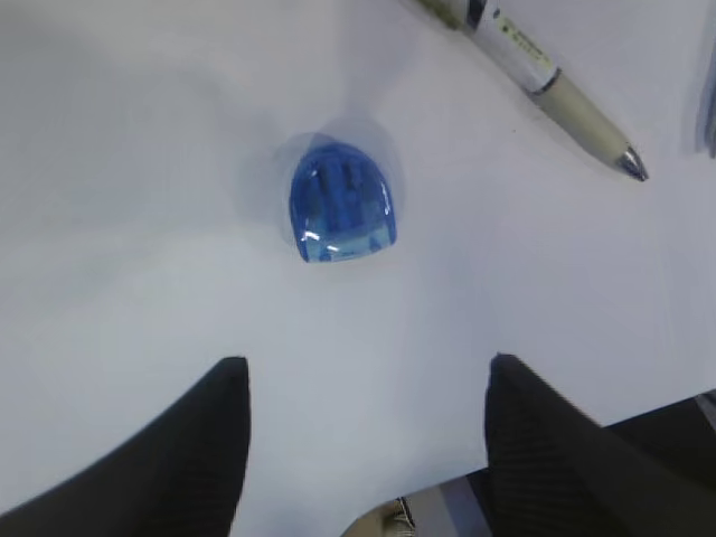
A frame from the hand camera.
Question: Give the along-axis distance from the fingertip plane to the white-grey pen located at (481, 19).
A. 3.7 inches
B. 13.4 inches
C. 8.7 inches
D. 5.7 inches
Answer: A. 3.7 inches

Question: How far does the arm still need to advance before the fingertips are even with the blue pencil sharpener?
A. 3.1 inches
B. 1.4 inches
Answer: A. 3.1 inches

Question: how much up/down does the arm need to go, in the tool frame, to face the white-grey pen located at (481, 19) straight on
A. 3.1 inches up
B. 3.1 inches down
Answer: A. 3.1 inches up

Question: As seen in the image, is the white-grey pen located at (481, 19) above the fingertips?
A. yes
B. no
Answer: A. yes

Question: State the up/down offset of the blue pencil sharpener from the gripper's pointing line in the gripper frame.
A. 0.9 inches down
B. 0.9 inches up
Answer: B. 0.9 inches up

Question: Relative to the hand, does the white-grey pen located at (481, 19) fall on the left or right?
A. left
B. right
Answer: B. right

